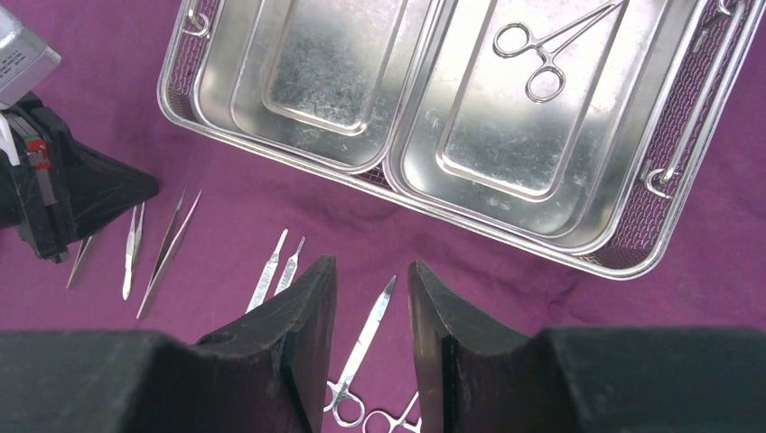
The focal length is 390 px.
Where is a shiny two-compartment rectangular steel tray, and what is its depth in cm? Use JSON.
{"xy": [517, 115], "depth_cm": 29.8}
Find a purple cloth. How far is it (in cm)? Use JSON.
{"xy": [264, 198], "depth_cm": 33.5}
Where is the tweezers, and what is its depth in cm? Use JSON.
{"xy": [171, 243], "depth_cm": 35.0}
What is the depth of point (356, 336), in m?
0.325
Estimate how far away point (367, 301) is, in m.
0.323
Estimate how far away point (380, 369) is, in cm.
32.3
